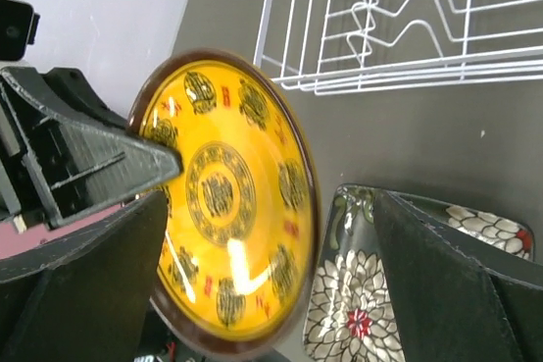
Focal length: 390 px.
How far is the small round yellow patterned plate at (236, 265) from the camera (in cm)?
17.7
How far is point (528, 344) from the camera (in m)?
0.060
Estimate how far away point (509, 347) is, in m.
0.064
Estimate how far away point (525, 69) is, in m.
0.348
